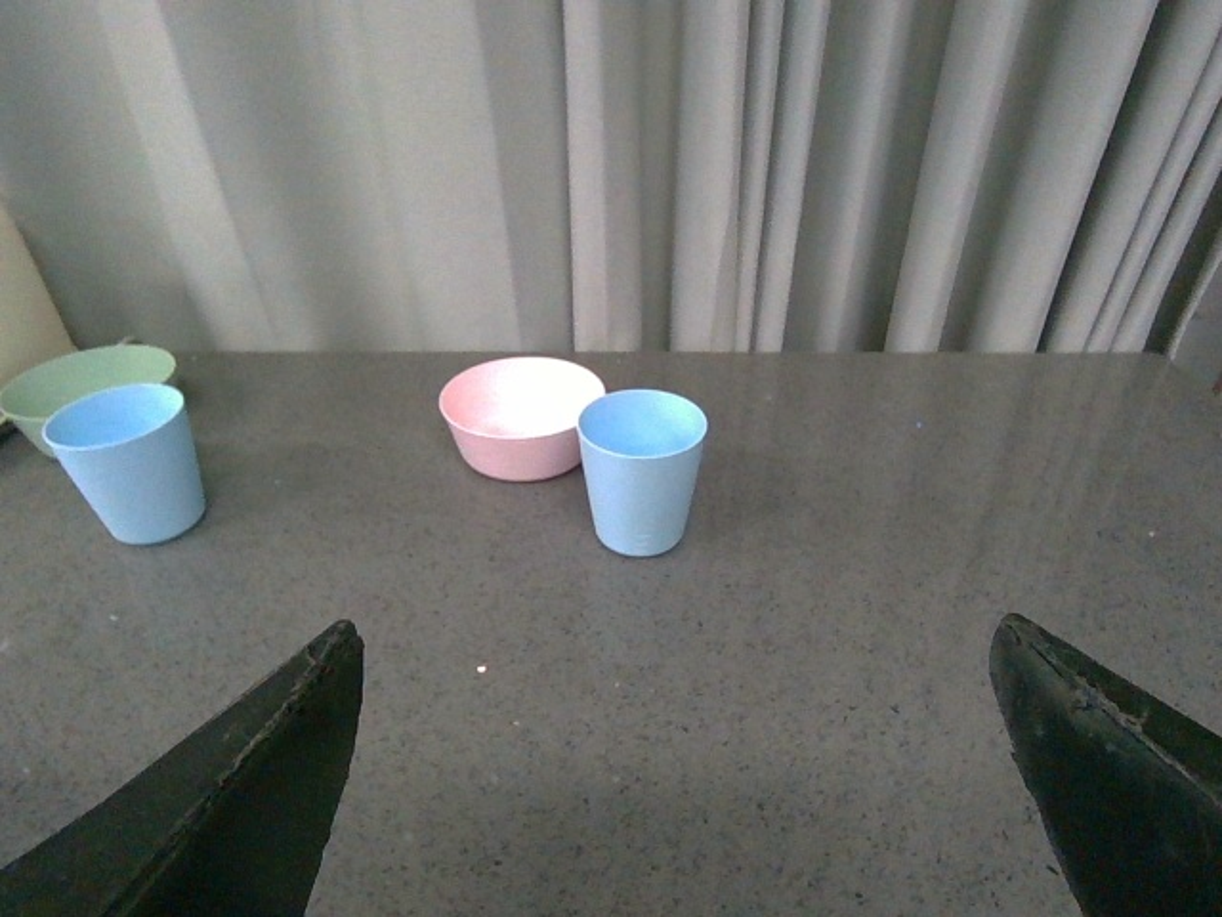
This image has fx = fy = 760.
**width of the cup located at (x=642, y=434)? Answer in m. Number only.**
0.064

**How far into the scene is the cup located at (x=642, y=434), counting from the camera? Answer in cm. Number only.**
48.5

